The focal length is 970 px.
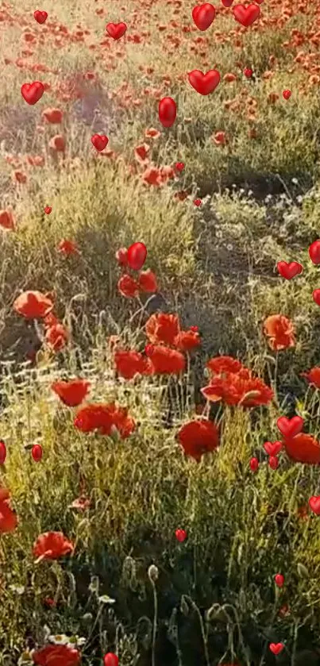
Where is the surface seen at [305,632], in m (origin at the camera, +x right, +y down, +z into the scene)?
(0.33, 0.67, 2.19)

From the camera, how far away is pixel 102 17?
8914 millimetres

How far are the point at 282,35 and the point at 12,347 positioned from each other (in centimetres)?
553

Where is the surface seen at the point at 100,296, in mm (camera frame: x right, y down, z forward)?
(-236, -145, 3863)

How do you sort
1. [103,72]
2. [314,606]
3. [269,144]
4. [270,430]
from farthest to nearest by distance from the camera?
[103,72] → [269,144] → [270,430] → [314,606]

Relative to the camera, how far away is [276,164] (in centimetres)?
573

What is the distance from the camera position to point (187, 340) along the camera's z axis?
2.52 meters

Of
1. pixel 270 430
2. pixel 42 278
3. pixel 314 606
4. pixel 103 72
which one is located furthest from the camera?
pixel 103 72

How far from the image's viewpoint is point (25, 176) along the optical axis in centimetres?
397

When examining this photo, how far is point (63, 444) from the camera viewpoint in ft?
8.33

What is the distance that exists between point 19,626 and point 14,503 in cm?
31

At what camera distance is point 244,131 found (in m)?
6.14

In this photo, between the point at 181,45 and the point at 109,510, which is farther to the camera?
the point at 181,45

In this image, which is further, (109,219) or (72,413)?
(109,219)

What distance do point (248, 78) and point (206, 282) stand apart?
3.62 m

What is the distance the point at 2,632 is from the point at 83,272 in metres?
2.05

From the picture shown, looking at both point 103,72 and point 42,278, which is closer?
point 42,278

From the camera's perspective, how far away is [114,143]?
555 centimetres

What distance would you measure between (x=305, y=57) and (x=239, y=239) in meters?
2.43

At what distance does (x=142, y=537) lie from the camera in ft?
7.72

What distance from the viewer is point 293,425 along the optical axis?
6.80ft

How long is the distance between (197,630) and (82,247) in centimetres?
222

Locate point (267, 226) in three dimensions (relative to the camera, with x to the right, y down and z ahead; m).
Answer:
(0.55, -0.55, 5.00)
